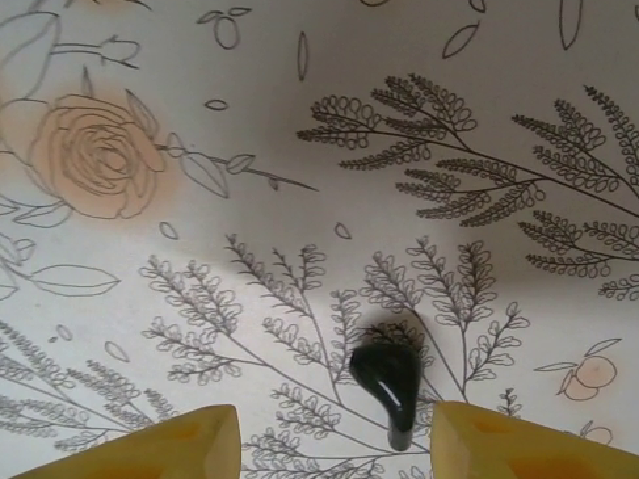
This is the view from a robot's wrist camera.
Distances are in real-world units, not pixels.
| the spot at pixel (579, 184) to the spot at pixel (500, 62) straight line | 0.030 meters |
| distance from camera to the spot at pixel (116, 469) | 0.072 meters |
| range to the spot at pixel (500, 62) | 0.093 meters |
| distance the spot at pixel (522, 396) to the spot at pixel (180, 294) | 0.085 meters |
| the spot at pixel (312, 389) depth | 0.127 meters |
